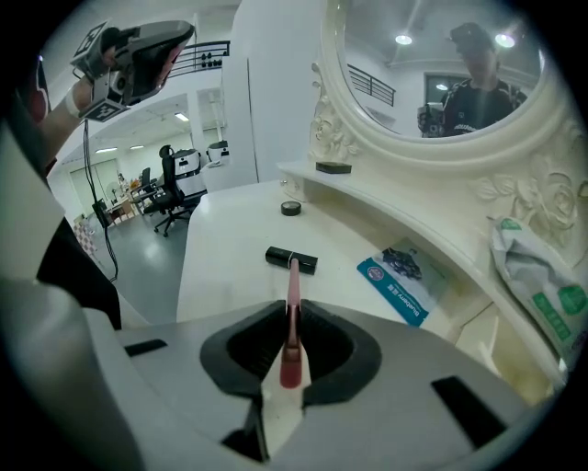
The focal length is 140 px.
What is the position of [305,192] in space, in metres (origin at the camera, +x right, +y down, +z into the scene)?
(0.033, -0.109, 0.360)

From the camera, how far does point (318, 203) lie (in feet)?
1.219

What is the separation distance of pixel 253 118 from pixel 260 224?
4.705 feet

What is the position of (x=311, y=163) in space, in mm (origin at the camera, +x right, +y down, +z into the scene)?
(59, -221, 405)

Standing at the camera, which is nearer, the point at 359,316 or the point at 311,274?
the point at 359,316

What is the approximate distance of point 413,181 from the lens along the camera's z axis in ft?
0.630

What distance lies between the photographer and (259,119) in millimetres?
1110

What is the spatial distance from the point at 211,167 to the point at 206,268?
144.7 cm

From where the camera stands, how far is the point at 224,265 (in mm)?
201

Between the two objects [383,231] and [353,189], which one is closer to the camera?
[353,189]

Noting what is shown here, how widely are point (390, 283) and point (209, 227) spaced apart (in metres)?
0.360

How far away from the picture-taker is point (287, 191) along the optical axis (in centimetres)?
41.6

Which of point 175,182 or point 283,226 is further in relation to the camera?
point 175,182

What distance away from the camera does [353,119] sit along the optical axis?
24.3 cm

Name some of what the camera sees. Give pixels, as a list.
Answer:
- thin pink stick [292, 309]

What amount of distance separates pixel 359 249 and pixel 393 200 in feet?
0.315

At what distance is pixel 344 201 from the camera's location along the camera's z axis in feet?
1.178

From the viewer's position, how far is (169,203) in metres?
1.504
